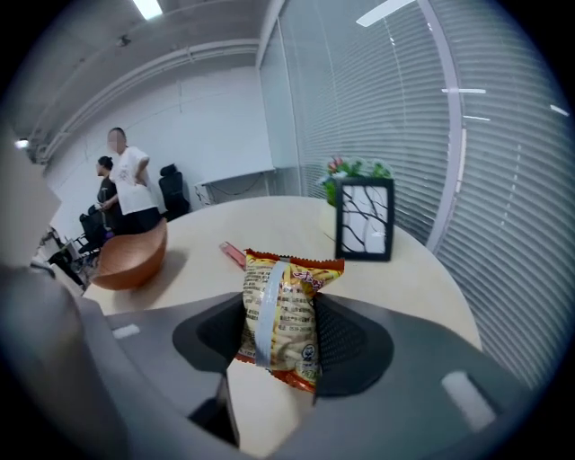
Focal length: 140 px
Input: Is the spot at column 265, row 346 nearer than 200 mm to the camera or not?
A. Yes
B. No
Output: A
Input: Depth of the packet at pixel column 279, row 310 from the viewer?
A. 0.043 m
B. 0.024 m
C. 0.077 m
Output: C
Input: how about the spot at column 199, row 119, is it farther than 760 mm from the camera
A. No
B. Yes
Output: B
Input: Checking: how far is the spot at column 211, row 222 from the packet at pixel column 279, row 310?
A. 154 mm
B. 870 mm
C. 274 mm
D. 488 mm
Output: D
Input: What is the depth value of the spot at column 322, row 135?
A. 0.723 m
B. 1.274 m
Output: A
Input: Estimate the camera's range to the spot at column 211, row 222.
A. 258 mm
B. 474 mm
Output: B
